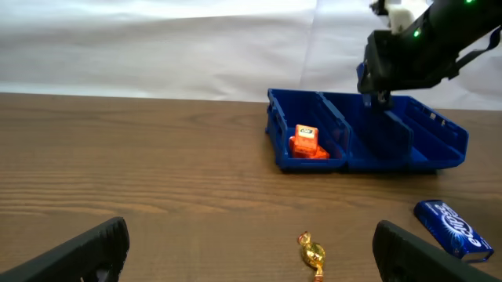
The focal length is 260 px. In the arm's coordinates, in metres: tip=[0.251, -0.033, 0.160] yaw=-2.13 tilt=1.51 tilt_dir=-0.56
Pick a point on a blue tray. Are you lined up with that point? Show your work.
Blue tray: at (403, 138)
Going straight down, the gripper lands: below the picture
Offset right in the picture ≈ 0.237 m
Offset up in the picture ≈ 0.292 m
Picture right, in the arm's axes = (cos(yaw), sin(yaw)) = (cos(-2.13), sin(-2.13)) = (-0.531, -0.848)
Picture up, in the arm's axes = (-sin(yaw), cos(yaw)) = (0.848, -0.531)
Move = offset right × picture right + offset up × picture up = 0.237 × (-0.531, -0.848) + 0.292 × (0.848, -0.531) = (0.122, -0.356) m
Goal = tip + move = (0.251, -0.033) + (0.122, -0.356) = (0.373, -0.389) m
Distance to move = √(0.122² + (-0.356)²) = 0.376 m
Lined up (within 0.02 m)? 0.376 ≥ 0.02, so no
